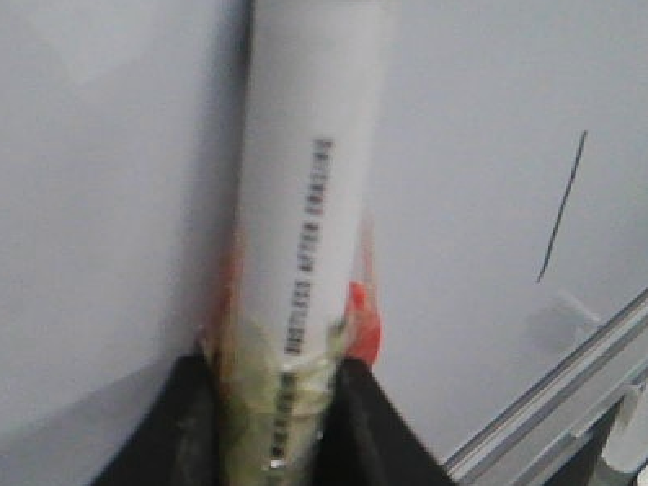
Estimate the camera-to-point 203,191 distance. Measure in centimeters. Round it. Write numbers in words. ten centimetres
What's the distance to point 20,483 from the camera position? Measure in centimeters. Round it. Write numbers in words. eleven centimetres
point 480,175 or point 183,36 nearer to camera point 183,36
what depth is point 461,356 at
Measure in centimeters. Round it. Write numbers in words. twenty centimetres
